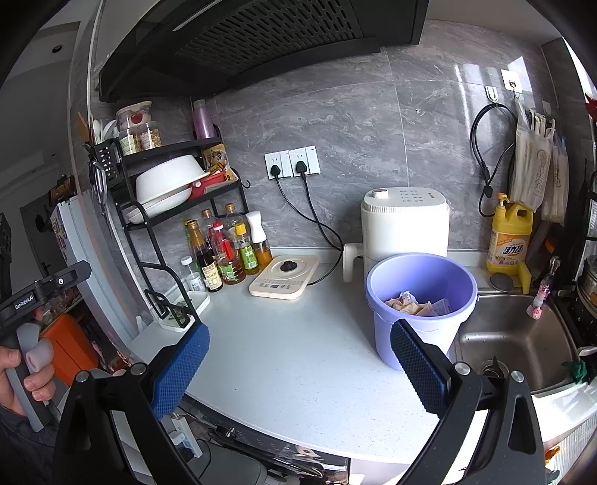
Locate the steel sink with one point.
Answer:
(515, 340)

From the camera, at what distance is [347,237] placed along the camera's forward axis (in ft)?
2.406

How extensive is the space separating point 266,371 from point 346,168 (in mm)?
571

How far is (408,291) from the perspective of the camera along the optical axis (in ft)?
1.445

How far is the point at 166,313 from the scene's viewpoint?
60.5 cm

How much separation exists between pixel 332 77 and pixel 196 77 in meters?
0.388

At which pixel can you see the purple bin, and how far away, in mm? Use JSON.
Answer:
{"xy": [422, 295], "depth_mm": 431}

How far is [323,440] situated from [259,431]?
0.399ft

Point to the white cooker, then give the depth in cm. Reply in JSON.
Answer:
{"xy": [405, 220], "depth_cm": 40.5}

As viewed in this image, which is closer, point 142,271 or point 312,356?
point 312,356

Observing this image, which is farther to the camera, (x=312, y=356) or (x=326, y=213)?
(x=326, y=213)

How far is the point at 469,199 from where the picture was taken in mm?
514

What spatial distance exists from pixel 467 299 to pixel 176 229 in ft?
2.719

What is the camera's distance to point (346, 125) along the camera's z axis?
56.4cm

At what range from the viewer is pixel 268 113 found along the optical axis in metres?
0.622

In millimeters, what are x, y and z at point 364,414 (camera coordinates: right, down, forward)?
(110, 264, 305)

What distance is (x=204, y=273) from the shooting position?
712mm

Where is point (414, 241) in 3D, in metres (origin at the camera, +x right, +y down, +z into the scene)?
(0.231, -0.029, 0.416)

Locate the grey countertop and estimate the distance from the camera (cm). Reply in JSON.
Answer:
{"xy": [299, 358], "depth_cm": 44.7}

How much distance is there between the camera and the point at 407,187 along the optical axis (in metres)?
0.539

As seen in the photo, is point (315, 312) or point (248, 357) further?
point (315, 312)
